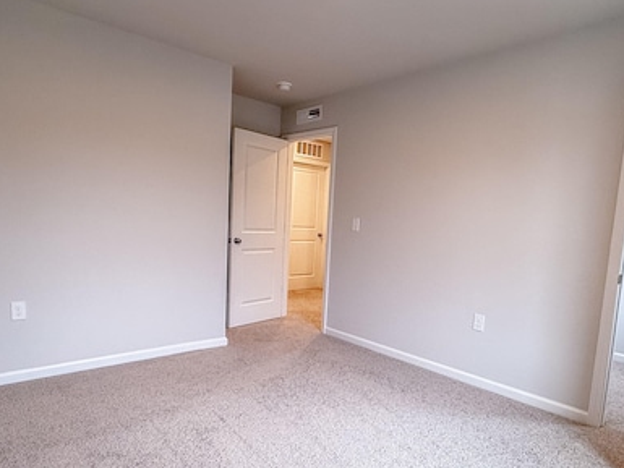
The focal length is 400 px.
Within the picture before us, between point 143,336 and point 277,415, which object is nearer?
point 277,415

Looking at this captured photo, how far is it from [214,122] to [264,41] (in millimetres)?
850

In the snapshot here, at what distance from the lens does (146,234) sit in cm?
330

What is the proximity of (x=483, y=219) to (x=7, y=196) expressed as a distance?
3.28 m

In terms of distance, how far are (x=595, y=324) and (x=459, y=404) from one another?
3.27ft

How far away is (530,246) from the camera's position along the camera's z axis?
277cm

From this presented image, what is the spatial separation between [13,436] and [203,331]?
1707 millimetres

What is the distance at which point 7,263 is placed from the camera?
2.69 m

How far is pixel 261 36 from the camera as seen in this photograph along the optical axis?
3043 millimetres

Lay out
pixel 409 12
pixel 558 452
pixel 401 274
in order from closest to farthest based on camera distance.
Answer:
pixel 558 452 < pixel 409 12 < pixel 401 274

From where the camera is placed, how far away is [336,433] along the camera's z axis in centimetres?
222

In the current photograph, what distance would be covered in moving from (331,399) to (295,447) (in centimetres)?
65

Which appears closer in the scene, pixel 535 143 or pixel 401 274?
pixel 535 143

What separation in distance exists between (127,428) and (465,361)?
241 cm

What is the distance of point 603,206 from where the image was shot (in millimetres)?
2467

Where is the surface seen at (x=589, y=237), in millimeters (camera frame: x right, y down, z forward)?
(1751, 34, 2518)

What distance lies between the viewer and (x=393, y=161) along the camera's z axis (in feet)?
12.1

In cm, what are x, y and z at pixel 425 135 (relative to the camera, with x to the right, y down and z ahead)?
(95, -80, 342)

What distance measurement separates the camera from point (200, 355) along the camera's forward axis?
136 inches

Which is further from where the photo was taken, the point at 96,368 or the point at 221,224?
the point at 221,224

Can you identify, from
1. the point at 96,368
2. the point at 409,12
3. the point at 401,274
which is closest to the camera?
the point at 409,12

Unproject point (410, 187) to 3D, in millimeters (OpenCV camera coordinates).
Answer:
(860, -385, 3522)

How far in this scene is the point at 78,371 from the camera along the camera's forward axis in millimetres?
2950
